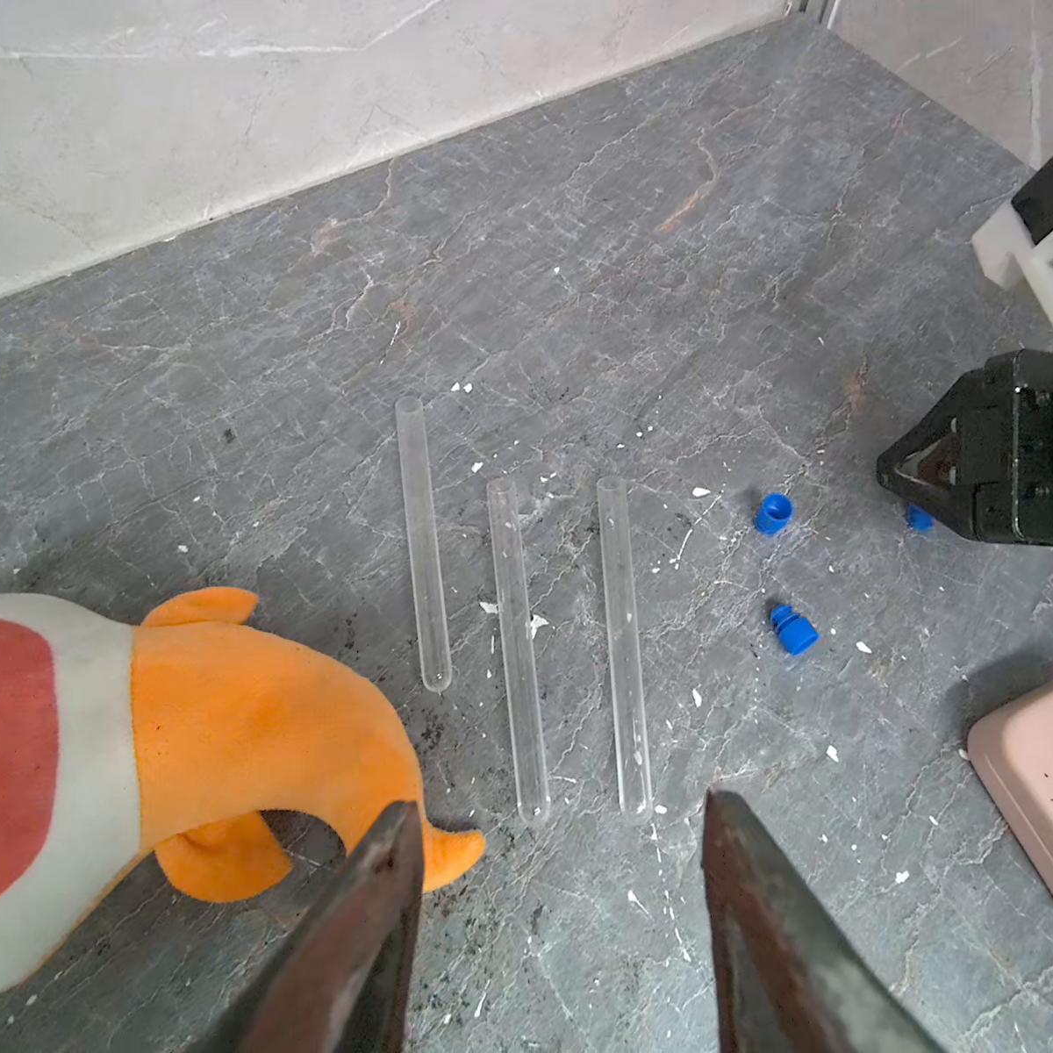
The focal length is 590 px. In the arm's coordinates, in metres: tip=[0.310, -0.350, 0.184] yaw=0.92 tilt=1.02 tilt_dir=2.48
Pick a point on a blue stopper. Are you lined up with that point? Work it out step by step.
Blue stopper: pixel (799, 633)
Where the gripper would land, going straight down: (555, 867)
Error right in the image ≈ 0.111 m
Error up in the image ≈ 0.087 m
Image right, in the arm's axes = (cos(yaw), sin(yaw)) = (cos(0.92), sin(0.92)) = (0.606, 0.796)
Image up, in the arm's axes = (-sin(yaw), cos(yaw)) = (-0.796, 0.606)
Move = error right × image right + error up × image up = 0.111 × (0.606, 0.796) + 0.087 × (-0.796, 0.606) = (-0.002, 0.141) m
Target = tip + move = (0.310, -0.350) + (-0.002, 0.141) = (0.308, -0.209) m
Distance to move = √((-0.002)² + 0.141²) = 0.141 m
Lined up (within 0.02 m)? 0.141 ≥ 0.02, so no
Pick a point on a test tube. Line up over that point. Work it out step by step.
Test tube: pixel (413, 433)
Where the gripper would land, going straight down: (555, 867)
Error right in the image ≈ -0.081 m
Error up in the image ≈ 0.199 m
Image right, in the arm's axes = (cos(yaw), sin(yaw)) = (cos(0.92), sin(0.92)) = (0.606, 0.796)
Image up, in the arm's axes = (-sin(yaw), cos(yaw)) = (-0.796, 0.606)
Move = error right × image right + error up × image up = -0.081 × (0.606, 0.796) + 0.199 × (-0.796, 0.606) = (-0.207, 0.056) m
Target = tip + move = (0.310, -0.350) + (-0.207, 0.056) = (0.103, -0.294) m
Distance to move = √((-0.207)² + 0.056²) = 0.214 m
Already lined up (within 0.02 m)? 0.214 ≥ 0.02, so no
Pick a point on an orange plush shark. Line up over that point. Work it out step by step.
Orange plush shark: pixel (15, 743)
Where the gripper would land, going straight down: (555, 867)
Error right in the image ≈ -0.167 m
Error up in the image ≈ 0.028 m
Image right, in the arm's axes = (cos(yaw), sin(yaw)) = (cos(0.92), sin(0.92)) = (0.606, 0.796)
Image up, in the arm's axes = (-sin(yaw), cos(yaw)) = (-0.796, 0.606)
Move = error right × image right + error up × image up = -0.167 × (0.606, 0.796) + 0.028 × (-0.796, 0.606) = (-0.123, -0.116) m
Target = tip + move = (0.310, -0.350) + (-0.123, -0.116) = (0.187, -0.466) m
Distance to move = √((-0.123)² + (-0.116)²) = 0.169 m
Already lined up (within 0.02 m)? 0.169 ≥ 0.02, so no
